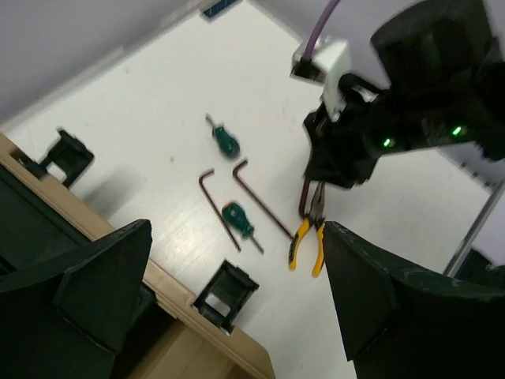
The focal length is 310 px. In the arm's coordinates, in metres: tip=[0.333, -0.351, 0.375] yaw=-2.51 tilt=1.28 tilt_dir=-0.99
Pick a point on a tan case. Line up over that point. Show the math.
Tan case: at (193, 349)
Going straight down, the gripper lands at: (212, 280)
Offset right in the image ≈ -0.018 m
Offset up in the image ≈ -0.084 m
Image right, in the arm's axes = (cos(yaw), sin(yaw)) = (cos(-2.51), sin(-2.51)) = (-0.807, -0.590)
Image up, in the arm's axes = (-sin(yaw), cos(yaw)) = (0.590, -0.807)
Move = offset right × image right + offset up × image up = -0.018 × (-0.807, -0.590) + (-0.084) × (0.590, -0.807) = (-0.035, 0.078) m
New position = tip + move = (0.333, -0.351) + (-0.035, 0.078) = (0.298, -0.273) m
Distance to move = √((-0.035)² + 0.078²) = 0.085 m
Lined up before moving (within 0.02 m)? 0.085 ≥ 0.02, so no
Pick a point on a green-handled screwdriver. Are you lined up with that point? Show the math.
Green-handled screwdriver: at (229, 145)
Going straight down, the gripper lands at: (212, 280)
Offset right in the image ≈ 0.023 m
Offset up in the image ≈ 0.233 m
Image right, in the arm's axes = (cos(yaw), sin(yaw)) = (cos(-2.51), sin(-2.51)) = (-0.807, -0.590)
Image up, in the arm's axes = (-sin(yaw), cos(yaw)) = (0.590, -0.807)
Move = offset right × image right + offset up × image up = 0.023 × (-0.807, -0.590) + 0.233 × (0.590, -0.807) = (0.119, -0.202) m
New position = tip + move = (0.333, -0.351) + (0.119, -0.202) = (0.452, -0.553) m
Distance to move = √(0.119² + (-0.202)²) = 0.234 m
Lined up (within 0.02 m)? 0.234 ≥ 0.02, so no
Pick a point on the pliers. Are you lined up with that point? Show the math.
Pliers: at (314, 219)
Going straight down, the gripper lands at: (212, 280)
Offset right in the image ≈ 0.169 m
Offset up in the image ≈ 0.112 m
Image right, in the arm's axes = (cos(yaw), sin(yaw)) = (cos(-2.51), sin(-2.51)) = (-0.807, -0.590)
Image up, in the arm's axes = (-sin(yaw), cos(yaw)) = (0.590, -0.807)
Move = offset right × image right + offset up × image up = 0.169 × (-0.807, -0.590) + 0.112 × (0.590, -0.807) = (-0.070, -0.190) m
New position = tip + move = (0.333, -0.351) + (-0.070, -0.190) = (0.263, -0.541) m
Distance to move = √((-0.070)² + (-0.190)²) = 0.202 m
Lined up (within 0.02 m)? 0.202 ≥ 0.02, so no
